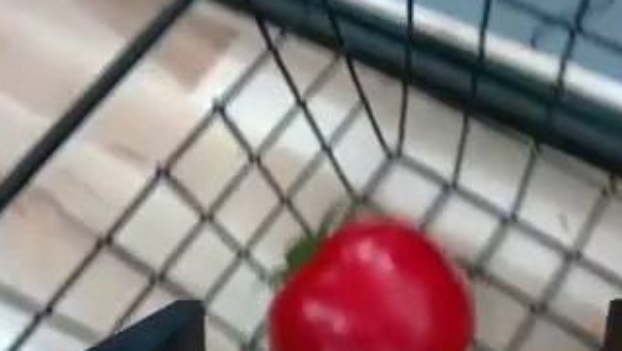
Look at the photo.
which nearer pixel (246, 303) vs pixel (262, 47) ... pixel (246, 303)
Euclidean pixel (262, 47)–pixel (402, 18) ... 0.07 m
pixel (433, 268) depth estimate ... 0.19 m
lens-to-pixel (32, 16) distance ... 0.37 m
